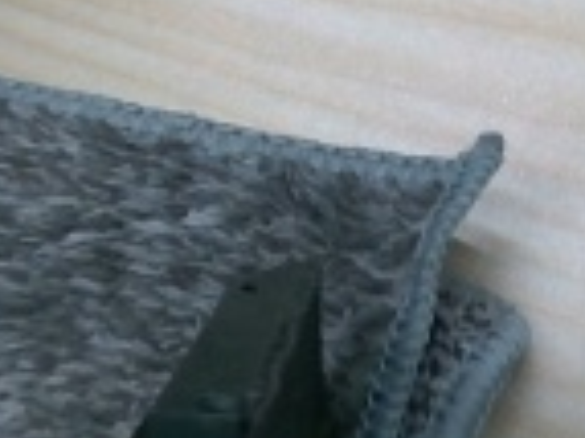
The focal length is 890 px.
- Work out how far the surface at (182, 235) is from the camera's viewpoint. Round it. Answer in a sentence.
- The range from the camera to the surface at (182, 235) is 11 centimetres.
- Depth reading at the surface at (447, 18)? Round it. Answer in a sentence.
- The estimated depth of the surface at (447, 18) from the camera is 14 centimetres.
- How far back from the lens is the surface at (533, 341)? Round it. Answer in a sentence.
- The surface at (533, 341) sits 12 centimetres from the camera.
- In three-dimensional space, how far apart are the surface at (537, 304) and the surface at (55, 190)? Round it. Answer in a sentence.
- Measured point to point, the surface at (537, 304) and the surface at (55, 190) are 7 centimetres apart.
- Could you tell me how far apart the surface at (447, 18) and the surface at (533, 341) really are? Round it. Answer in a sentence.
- The segment joining the surface at (447, 18) and the surface at (533, 341) has a length of 6 centimetres.
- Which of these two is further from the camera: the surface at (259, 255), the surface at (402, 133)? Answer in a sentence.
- Of the surface at (259, 255) and the surface at (402, 133), the one farther from the camera is the surface at (402, 133).
